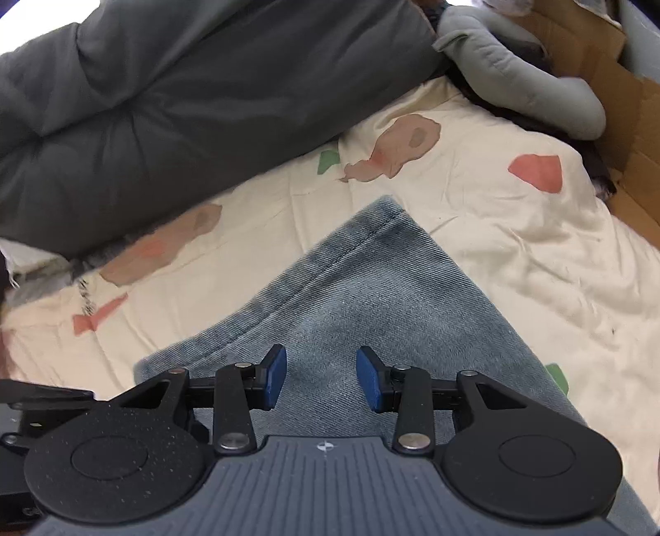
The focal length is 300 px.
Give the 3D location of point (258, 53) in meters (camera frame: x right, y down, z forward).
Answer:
(-0.089, -0.292, 0.316)

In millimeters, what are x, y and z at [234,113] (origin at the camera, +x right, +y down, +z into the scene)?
(-122, -217, 354)

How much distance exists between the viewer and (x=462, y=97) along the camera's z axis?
0.383 m

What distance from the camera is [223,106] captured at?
348 mm

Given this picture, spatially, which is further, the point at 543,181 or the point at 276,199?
the point at 276,199

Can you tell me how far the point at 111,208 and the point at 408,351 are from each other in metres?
0.445

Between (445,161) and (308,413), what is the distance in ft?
1.012

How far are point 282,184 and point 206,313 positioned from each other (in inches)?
8.09

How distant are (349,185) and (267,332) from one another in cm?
24.1

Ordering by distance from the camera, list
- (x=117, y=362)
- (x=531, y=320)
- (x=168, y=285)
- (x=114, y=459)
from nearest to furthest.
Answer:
(x=114, y=459) < (x=531, y=320) < (x=117, y=362) < (x=168, y=285)

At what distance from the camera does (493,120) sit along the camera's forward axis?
32.7cm

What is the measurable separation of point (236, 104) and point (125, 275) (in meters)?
0.271

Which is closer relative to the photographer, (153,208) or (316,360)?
(316,360)

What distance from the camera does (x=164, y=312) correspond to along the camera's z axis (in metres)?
0.285

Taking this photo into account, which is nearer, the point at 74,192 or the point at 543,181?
the point at 543,181

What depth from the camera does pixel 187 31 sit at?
0.891ft

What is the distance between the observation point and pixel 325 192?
0.355 metres

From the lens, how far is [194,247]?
34.7cm

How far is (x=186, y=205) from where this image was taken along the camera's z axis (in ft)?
1.376

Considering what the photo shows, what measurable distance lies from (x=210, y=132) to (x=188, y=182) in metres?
0.080

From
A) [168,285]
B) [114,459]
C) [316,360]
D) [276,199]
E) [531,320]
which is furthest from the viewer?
[276,199]

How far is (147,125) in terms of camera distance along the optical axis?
33.2cm

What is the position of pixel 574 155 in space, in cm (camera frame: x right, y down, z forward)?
(30.9, -14.8, 26.1)
